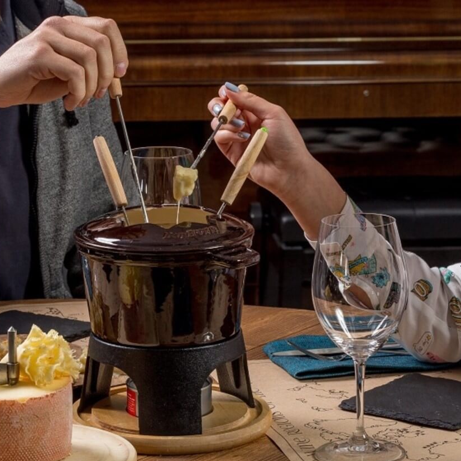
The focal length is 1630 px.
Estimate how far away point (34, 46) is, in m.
2.108
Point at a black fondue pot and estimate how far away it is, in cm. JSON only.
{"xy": [165, 275], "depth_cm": 180.7}
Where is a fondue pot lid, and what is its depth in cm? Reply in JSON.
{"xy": [169, 236], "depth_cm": 181.2}
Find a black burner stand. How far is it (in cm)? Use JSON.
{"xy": [167, 380], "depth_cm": 183.3}
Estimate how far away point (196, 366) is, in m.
1.833
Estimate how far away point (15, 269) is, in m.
2.880
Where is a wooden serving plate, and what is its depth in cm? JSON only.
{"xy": [212, 437], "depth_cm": 182.9}
